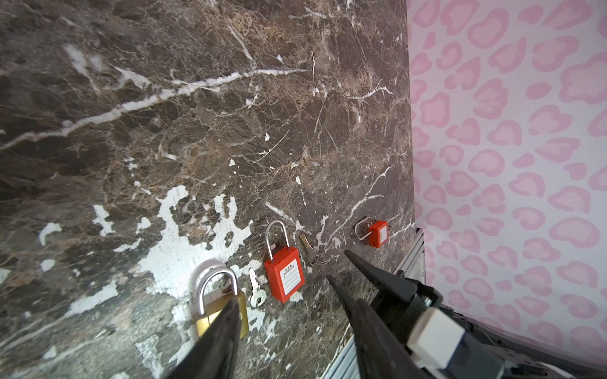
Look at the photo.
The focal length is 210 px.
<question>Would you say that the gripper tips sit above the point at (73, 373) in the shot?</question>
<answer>Yes.</answer>
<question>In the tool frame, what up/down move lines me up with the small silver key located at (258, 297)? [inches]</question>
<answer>It's 4.8 inches down.</answer>
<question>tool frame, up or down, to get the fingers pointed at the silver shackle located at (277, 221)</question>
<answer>Go down.</answer>
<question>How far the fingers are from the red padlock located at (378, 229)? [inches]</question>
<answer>Something like 14.2 inches.</answer>
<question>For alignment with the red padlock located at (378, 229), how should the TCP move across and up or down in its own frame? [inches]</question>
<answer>It's 6.6 inches right and 6.5 inches down.</answer>
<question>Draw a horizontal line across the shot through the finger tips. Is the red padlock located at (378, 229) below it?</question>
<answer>No.</answer>
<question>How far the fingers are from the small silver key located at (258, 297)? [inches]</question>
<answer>Something like 6.4 inches.</answer>
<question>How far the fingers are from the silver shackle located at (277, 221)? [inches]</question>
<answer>Something like 5.9 inches.</answer>
